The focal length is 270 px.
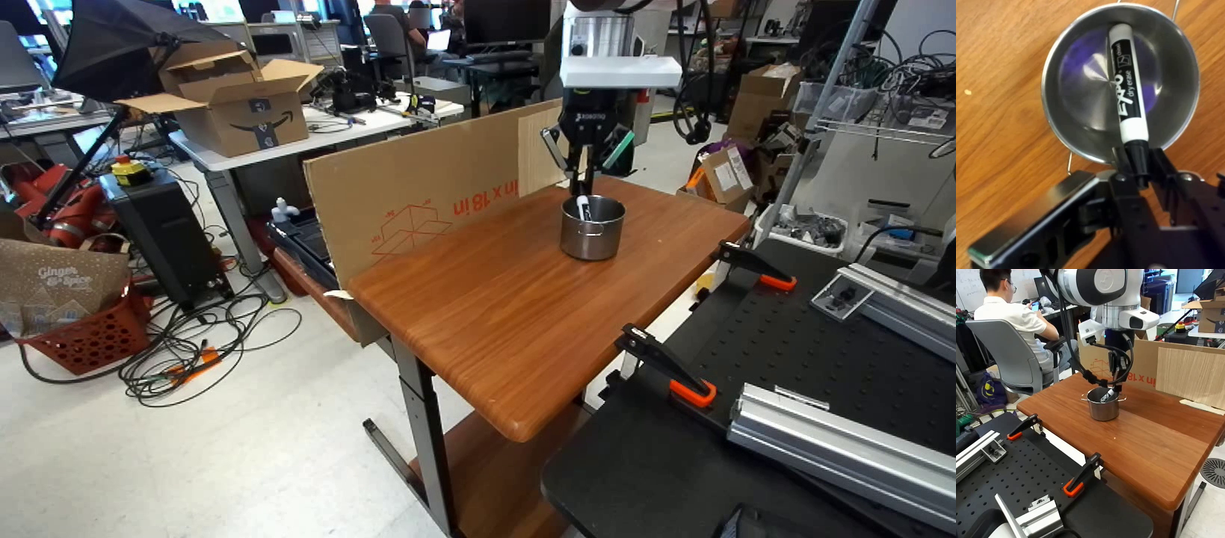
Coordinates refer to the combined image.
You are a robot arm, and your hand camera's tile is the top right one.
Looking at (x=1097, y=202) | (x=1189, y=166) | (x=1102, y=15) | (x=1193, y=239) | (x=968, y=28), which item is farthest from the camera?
(x=1189, y=166)

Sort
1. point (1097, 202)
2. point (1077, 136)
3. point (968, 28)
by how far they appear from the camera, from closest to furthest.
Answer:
point (1097, 202), point (1077, 136), point (968, 28)

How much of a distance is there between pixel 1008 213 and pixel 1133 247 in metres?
0.201

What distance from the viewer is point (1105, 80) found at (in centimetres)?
21.0

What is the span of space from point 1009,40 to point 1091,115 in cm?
8.8

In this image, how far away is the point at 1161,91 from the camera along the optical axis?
0.645ft

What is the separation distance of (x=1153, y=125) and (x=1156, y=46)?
53mm

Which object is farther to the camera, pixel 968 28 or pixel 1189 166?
pixel 1189 166

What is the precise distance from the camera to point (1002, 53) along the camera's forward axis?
218 millimetres

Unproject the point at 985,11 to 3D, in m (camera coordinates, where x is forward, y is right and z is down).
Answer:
(0.211, -0.080, -0.093)

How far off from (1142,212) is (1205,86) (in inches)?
6.52

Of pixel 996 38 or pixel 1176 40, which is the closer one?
pixel 1176 40

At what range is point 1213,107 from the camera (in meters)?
0.229

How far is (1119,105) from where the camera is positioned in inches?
6.76

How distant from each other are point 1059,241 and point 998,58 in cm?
16.4

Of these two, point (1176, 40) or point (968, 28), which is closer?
point (1176, 40)

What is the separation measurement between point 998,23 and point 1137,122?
0.135m

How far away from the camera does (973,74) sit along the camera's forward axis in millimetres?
222

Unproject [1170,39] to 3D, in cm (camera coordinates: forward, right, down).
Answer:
(16.6, 4.8, -5.7)

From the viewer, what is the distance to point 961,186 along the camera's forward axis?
247 mm

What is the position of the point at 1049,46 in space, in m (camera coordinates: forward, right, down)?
(0.217, -0.032, -0.069)

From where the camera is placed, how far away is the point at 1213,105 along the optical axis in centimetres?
22.8

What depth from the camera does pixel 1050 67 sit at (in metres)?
0.163
